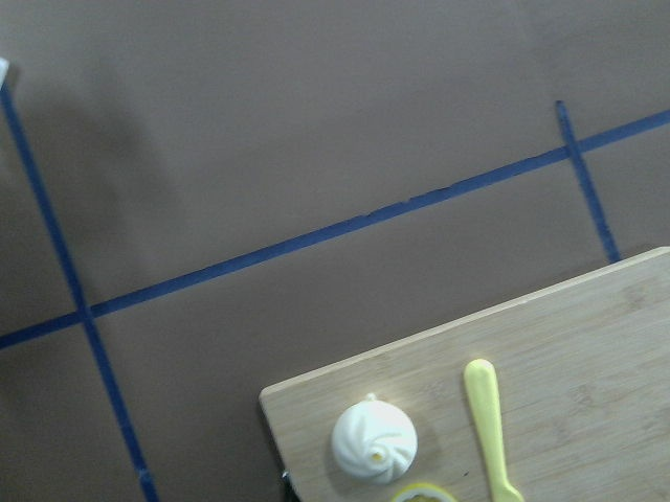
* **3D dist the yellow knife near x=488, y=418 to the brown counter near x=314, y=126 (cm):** 25.6
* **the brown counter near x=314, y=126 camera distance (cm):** 37.7
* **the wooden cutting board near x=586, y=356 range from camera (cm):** 35.7
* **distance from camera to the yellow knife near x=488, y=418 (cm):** 35.7
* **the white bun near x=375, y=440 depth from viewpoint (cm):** 33.9
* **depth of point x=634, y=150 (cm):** 37.1
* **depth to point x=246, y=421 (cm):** 37.8
